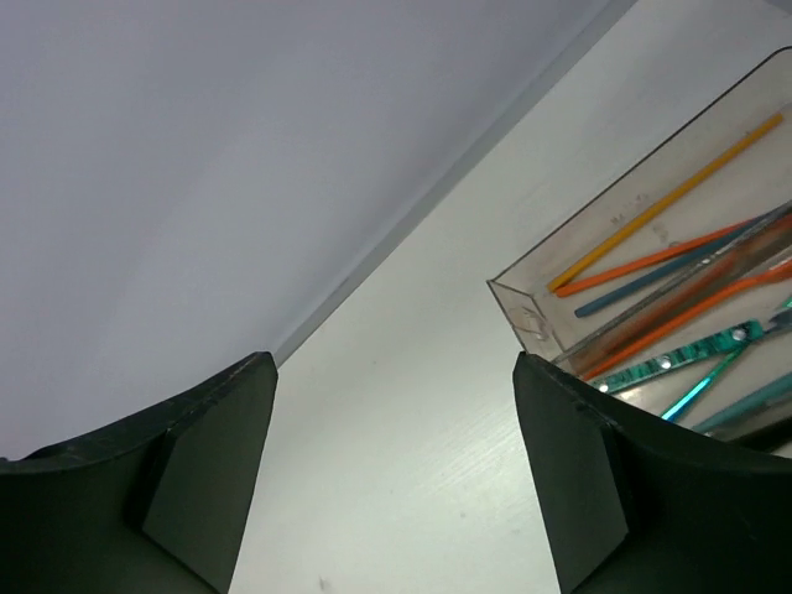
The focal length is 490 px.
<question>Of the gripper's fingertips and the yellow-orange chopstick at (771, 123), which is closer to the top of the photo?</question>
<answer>The yellow-orange chopstick at (771, 123) is closer to the top edge than the gripper's fingertips.</answer>
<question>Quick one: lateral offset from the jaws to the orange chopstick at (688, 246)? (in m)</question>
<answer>About 0.205 m to the right, I think.</answer>
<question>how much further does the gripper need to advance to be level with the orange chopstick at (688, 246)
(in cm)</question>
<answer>Approx. 16.5 cm.</answer>
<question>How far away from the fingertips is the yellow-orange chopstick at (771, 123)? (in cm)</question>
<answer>32.6 cm from the fingertips.</answer>
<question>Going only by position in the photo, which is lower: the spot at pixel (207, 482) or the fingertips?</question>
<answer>In the photo, the spot at pixel (207, 482) appears lower than the fingertips.</answer>
